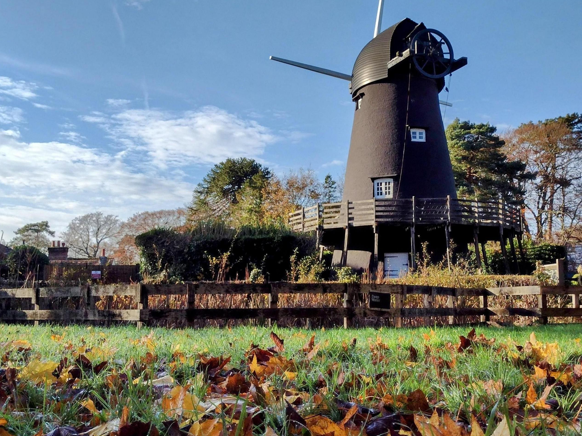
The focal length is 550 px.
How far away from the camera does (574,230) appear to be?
39.2 m

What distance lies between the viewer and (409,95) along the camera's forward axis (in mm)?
25986

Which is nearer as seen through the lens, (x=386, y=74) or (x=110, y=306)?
(x=110, y=306)

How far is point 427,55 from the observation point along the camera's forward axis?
84.1ft

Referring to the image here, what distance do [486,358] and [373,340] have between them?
5.21 ft

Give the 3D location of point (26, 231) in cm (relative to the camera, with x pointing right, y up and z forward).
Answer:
(-2874, -147, 5958)

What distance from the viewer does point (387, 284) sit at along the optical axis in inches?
375

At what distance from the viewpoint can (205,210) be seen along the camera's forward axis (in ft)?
153

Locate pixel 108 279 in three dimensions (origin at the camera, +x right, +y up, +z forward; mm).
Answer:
(-10456, -3532, 31437)

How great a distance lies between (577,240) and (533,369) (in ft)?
137

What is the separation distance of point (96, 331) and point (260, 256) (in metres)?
15.2

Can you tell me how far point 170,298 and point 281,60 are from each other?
25754mm

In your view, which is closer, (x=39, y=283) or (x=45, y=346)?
(x=45, y=346)

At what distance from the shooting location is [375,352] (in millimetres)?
3513

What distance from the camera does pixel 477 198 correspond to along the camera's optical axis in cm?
3759

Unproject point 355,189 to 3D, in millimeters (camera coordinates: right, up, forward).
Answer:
(3201, 1405, 26978)

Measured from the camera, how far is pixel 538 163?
137 feet

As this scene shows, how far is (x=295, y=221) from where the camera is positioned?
90.4 ft

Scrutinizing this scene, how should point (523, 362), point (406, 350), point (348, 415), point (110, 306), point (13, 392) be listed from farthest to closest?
point (110, 306) → point (406, 350) → point (523, 362) → point (13, 392) → point (348, 415)

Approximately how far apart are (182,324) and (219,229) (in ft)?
41.7

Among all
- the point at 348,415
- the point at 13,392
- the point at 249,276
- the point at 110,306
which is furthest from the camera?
the point at 249,276

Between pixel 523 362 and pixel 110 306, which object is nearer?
pixel 523 362

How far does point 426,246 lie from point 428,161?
4.04m
